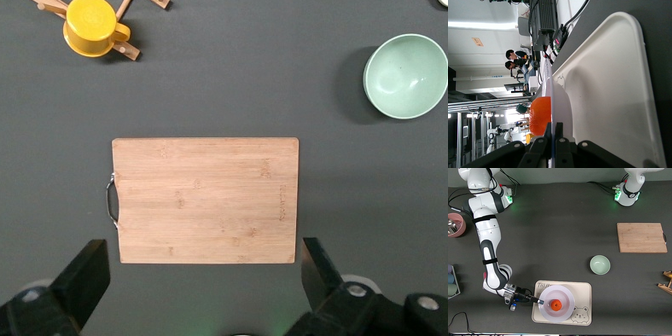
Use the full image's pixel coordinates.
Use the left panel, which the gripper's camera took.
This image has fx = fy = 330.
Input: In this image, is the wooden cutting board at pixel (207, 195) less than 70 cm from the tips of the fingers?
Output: yes
